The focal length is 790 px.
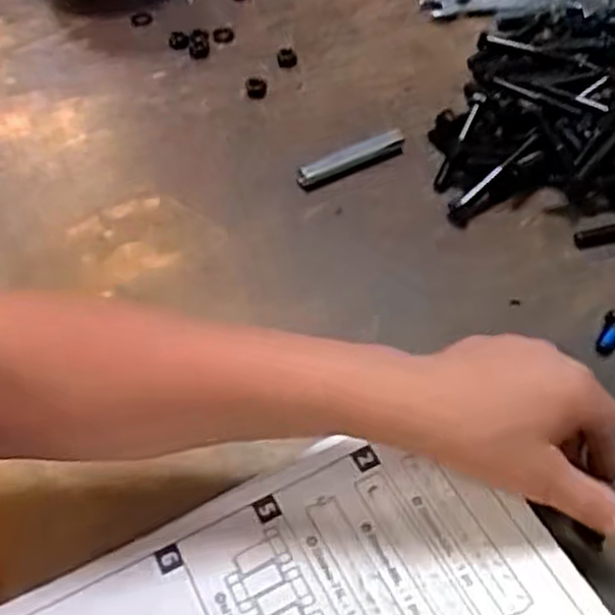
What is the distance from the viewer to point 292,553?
40.5 centimetres

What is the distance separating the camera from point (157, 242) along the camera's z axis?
55.8 centimetres

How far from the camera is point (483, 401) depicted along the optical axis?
0.372 metres

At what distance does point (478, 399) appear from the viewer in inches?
14.63

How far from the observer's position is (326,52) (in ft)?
2.315

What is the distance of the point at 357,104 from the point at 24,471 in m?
0.397

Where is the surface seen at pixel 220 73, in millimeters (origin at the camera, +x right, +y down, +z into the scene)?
(-76, -203, 671)

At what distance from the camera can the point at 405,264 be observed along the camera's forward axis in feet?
1.826

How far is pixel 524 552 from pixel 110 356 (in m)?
0.229

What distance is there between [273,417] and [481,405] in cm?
9.5

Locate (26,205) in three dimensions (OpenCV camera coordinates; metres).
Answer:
(-0.208, -0.076, 0.571)

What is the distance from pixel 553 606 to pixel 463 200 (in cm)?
28.6

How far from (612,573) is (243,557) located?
0.614 ft

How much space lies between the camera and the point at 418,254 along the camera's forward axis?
56.0cm

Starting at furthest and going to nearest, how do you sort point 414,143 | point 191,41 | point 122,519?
point 191,41, point 414,143, point 122,519

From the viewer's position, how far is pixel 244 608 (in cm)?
38.8

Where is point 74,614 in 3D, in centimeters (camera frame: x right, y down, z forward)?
(-11.3, 14.7, 38.3)

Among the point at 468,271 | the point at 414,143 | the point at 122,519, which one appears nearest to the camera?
the point at 122,519

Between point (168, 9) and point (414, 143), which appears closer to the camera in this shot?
point (414, 143)

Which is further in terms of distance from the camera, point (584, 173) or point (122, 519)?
point (584, 173)

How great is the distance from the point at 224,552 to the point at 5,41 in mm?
533

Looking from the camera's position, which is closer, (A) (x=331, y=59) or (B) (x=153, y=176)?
(B) (x=153, y=176)

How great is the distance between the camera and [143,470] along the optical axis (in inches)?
17.61
